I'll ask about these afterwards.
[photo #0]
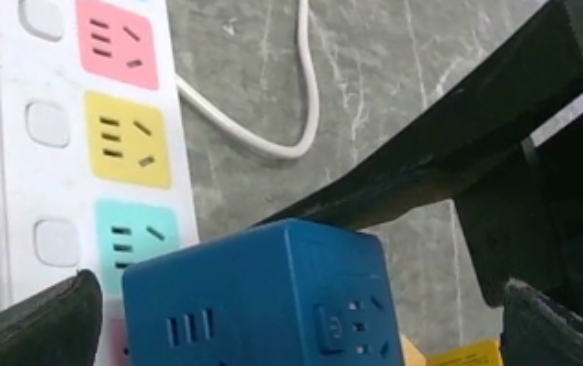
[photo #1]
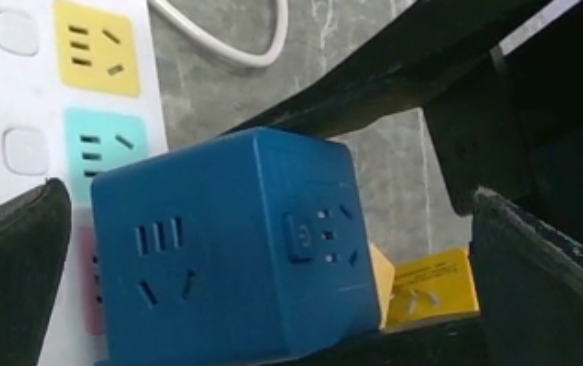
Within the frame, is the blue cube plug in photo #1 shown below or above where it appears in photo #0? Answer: Above
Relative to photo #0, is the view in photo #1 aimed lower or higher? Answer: Lower
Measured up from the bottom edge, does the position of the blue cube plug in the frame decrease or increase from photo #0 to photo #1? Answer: Increase
